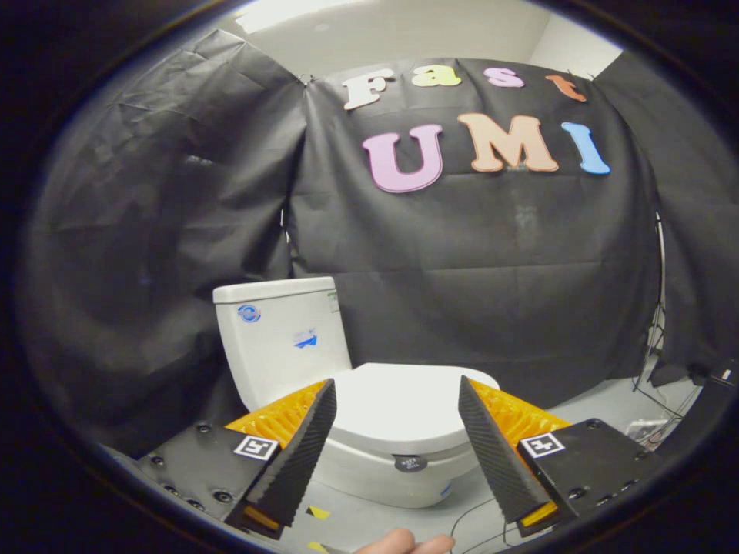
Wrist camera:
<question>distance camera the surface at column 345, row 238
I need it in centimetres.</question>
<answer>90.2 cm.</answer>
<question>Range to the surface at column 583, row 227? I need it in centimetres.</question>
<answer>61.7 cm.</answer>
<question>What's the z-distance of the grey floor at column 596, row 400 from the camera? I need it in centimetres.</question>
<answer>59.4 cm.</answer>
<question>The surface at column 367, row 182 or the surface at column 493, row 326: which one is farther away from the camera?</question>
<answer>The surface at column 367, row 182.</answer>
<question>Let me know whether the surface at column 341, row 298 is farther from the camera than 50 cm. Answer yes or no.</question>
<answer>Yes.</answer>
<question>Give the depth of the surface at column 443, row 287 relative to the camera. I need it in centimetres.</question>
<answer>78.6 cm.</answer>
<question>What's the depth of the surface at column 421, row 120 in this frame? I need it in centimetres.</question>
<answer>78.6 cm.</answer>
